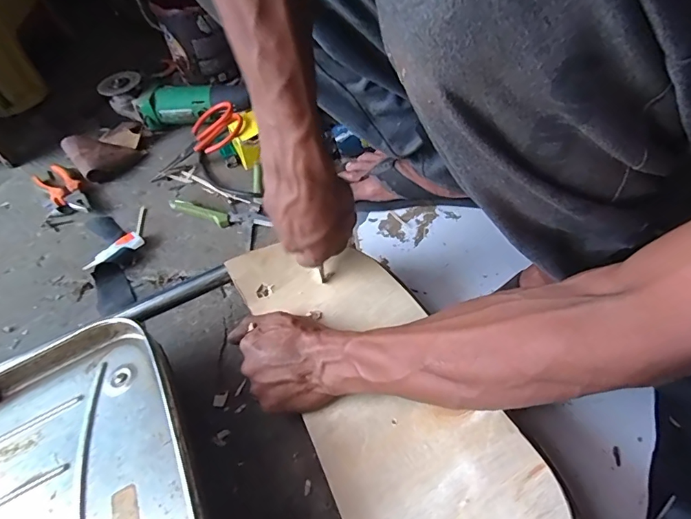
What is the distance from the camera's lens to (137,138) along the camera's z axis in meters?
0.773

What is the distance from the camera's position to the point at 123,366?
0.423 metres

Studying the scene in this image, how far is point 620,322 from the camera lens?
226 mm

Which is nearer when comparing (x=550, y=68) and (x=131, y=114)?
(x=550, y=68)

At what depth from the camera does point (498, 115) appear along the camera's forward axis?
0.194 m

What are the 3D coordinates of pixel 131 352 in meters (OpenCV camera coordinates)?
(-0.207, 0.090, 0.434)

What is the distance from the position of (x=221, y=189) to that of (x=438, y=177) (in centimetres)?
33.0

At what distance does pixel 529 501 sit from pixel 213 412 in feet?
0.984

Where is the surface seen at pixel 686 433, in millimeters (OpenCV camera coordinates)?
(292, 149, 383)

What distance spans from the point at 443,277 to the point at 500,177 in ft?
0.980

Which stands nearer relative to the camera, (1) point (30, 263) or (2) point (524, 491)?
(2) point (524, 491)

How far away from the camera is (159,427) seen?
37.4cm

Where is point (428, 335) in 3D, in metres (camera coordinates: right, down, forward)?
(0.059, 0.054, 0.319)

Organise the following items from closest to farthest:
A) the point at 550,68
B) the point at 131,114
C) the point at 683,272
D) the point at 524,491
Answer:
1. the point at 550,68
2. the point at 683,272
3. the point at 524,491
4. the point at 131,114

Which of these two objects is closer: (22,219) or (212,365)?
(212,365)

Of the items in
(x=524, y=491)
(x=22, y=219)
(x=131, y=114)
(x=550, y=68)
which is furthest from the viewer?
(x=131, y=114)

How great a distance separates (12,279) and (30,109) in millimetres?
439

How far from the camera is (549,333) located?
0.251 metres

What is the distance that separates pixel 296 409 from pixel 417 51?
0.336 meters

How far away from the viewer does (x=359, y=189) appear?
0.609m

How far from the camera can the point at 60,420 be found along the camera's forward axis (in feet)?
1.299

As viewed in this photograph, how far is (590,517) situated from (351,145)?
540 mm

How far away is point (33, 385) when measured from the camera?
1.414 ft
